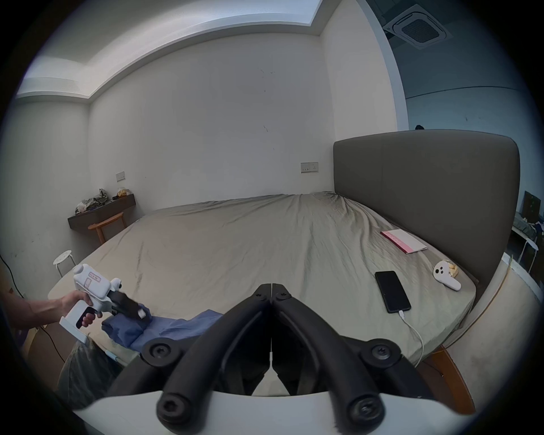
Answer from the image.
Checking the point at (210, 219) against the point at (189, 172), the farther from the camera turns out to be the point at (189, 172).
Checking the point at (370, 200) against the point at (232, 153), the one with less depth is the point at (370, 200).
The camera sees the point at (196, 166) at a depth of 1.41 metres.
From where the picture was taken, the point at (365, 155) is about 0.90 metres away.
